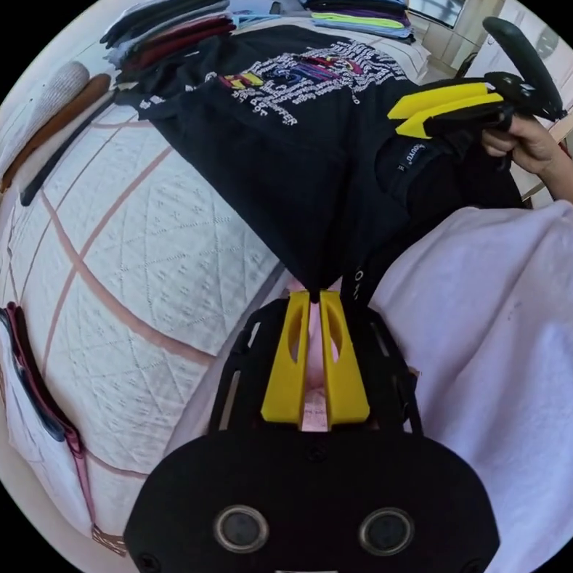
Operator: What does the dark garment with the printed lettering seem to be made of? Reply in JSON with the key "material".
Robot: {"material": "fabric"}
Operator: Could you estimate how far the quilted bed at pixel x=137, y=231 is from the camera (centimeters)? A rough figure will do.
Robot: approximately 20cm
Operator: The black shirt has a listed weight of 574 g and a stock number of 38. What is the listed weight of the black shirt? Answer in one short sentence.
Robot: The black shirt's listed weight is 574 g.
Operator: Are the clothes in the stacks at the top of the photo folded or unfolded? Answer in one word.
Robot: Folded
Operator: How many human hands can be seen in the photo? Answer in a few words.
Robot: One hand
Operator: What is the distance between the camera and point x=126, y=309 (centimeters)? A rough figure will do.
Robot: approximately 19cm
